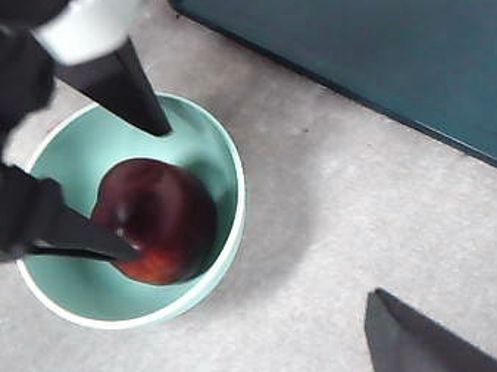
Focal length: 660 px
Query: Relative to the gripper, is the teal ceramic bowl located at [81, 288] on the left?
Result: yes
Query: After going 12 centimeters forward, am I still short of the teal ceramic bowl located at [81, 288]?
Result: yes
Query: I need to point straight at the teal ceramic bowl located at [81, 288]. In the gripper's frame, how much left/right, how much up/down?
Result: 4.9 centimeters to the left and 11.4 centimeters down
